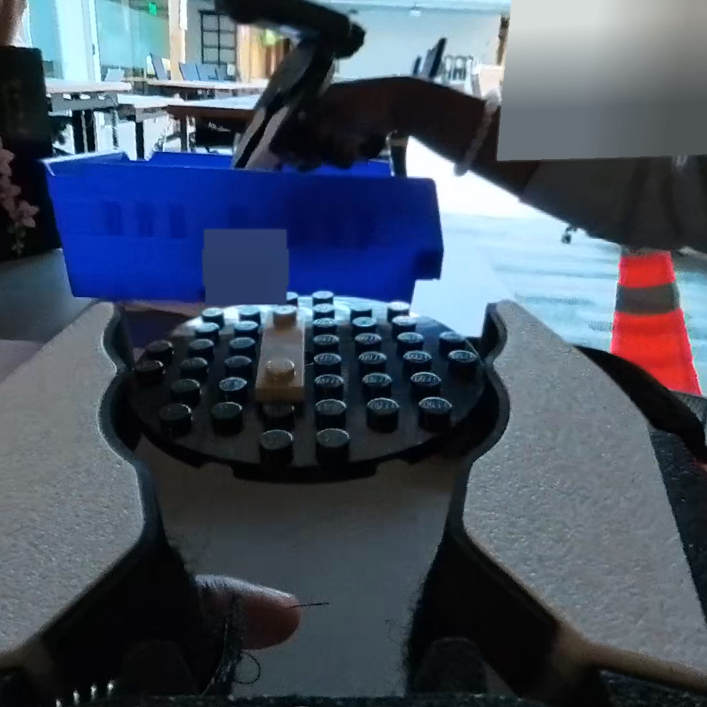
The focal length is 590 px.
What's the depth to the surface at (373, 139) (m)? 0.516 metres
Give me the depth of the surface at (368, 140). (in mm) 514 millimetres
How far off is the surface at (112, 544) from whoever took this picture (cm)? 7.0 centimetres
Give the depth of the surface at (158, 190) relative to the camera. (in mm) 405 millimetres
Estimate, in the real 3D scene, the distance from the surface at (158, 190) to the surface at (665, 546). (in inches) 15.8 inches
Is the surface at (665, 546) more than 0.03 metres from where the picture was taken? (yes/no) Yes
